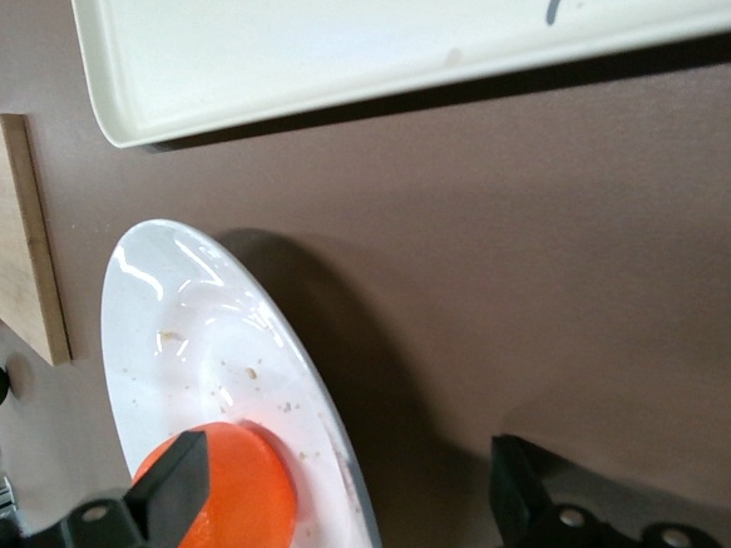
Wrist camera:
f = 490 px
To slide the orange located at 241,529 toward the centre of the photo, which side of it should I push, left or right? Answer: left
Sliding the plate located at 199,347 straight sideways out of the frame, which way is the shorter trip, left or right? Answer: left
